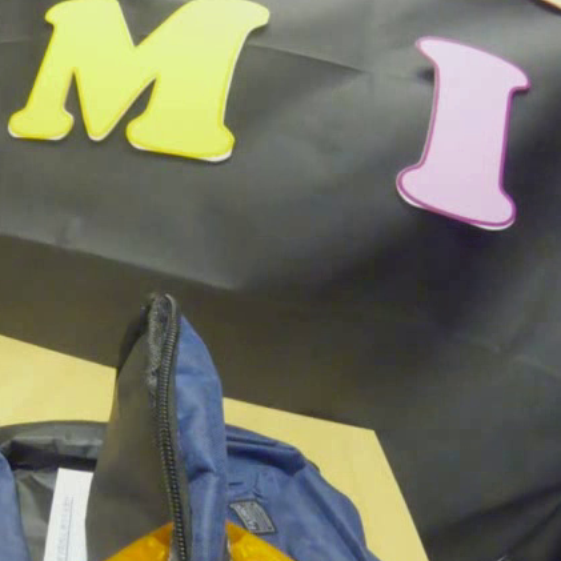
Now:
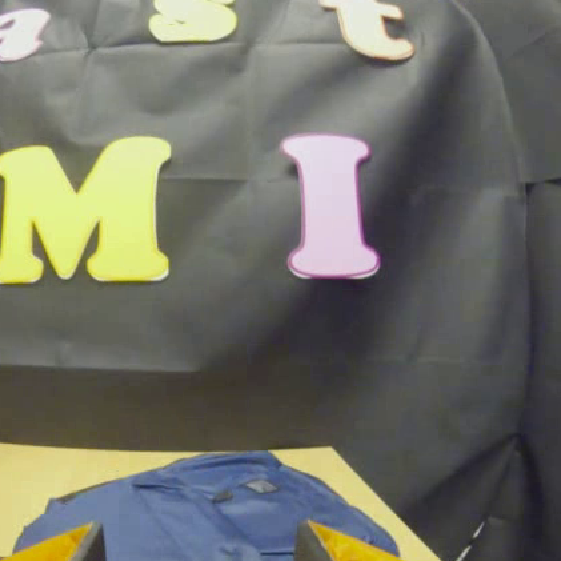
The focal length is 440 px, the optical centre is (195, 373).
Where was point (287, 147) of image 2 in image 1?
[425, 47]
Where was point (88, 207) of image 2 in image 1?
[146, 62]
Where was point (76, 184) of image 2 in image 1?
[138, 37]
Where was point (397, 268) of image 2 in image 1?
[527, 235]
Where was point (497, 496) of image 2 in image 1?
[527, 542]
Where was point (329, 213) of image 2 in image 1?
[464, 138]
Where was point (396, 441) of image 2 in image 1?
[450, 447]
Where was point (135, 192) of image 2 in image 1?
[210, 54]
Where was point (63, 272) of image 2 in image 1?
[95, 132]
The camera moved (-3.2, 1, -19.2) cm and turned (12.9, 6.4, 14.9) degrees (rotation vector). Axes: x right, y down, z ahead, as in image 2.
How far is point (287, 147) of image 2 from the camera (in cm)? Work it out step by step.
In image 1: (425, 47)
Lens distortion: too large to triangulate
Depth ~ 67.4 cm
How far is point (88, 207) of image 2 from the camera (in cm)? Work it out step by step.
In image 1: (146, 62)
Lens distortion: too large to triangulate
Depth ~ 72.8 cm
